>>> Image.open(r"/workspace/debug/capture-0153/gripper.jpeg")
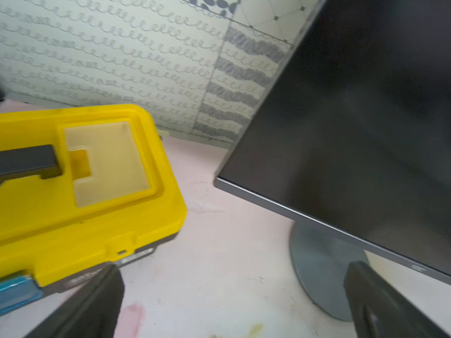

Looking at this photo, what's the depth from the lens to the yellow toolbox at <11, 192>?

207 millimetres.

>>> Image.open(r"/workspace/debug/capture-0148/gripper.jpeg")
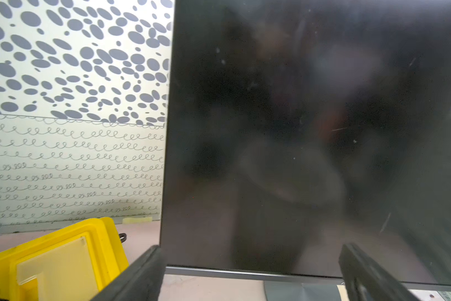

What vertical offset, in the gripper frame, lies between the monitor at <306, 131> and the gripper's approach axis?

Up: 22 millimetres.

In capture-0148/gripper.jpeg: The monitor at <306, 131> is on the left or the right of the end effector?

Right.

